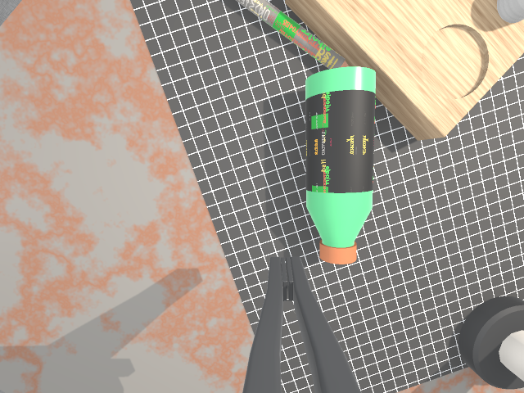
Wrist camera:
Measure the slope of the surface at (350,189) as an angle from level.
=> 1 degree
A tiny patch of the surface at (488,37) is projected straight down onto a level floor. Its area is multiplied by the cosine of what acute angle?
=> 1 degree
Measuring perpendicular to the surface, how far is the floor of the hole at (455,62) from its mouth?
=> 0.4 centimetres
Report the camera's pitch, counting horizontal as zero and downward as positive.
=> 82 degrees
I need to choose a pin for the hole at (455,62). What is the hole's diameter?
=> 5.4 centimetres
